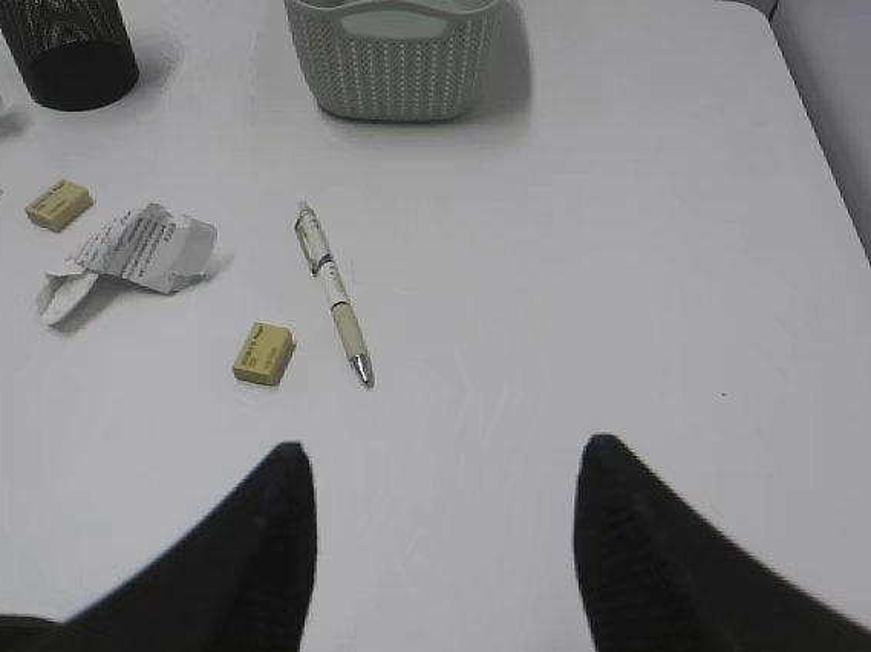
> Compared with the jaws, is the pen at x=309, y=233 on the left or the right?
The pen at x=309, y=233? left.
> Is the separation between the eraser at x=265, y=352 and the tool tip below 30 inches?
yes
> How much further along its pointing direction must the tool tip go to reach the level of the pen at x=309, y=233 in inches?
About 13.8 inches.
